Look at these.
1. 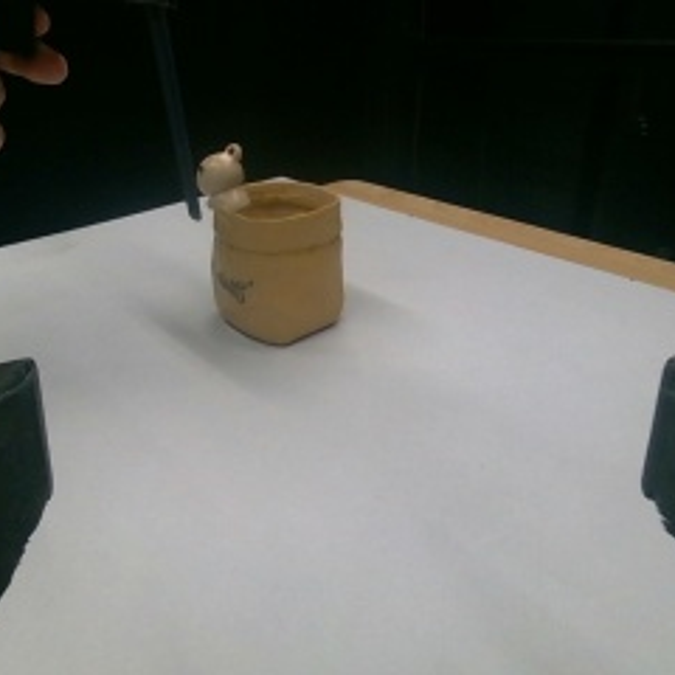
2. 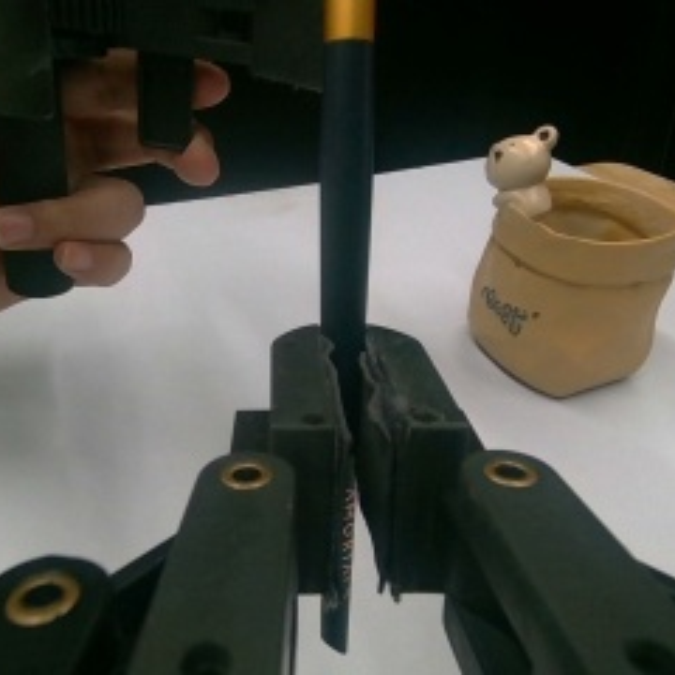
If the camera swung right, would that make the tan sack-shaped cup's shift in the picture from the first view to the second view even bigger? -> no
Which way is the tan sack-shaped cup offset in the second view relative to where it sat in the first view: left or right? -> right
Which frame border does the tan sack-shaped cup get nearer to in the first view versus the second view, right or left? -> left
